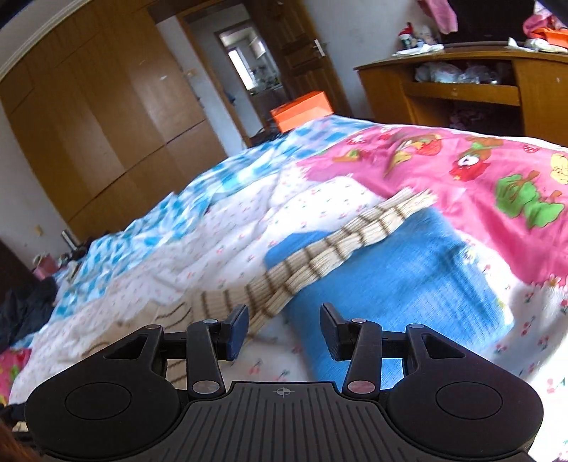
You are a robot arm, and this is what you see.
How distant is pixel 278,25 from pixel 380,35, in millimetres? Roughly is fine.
Estimated: 1321 millimeters.

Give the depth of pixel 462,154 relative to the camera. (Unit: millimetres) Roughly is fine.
About 335 millimeters from the camera.

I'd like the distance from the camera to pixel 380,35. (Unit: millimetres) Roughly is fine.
I'd say 1355 millimeters.

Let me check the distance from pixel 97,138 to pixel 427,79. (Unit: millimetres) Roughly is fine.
2472 millimeters

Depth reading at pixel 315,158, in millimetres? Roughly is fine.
It's 678 millimeters away.

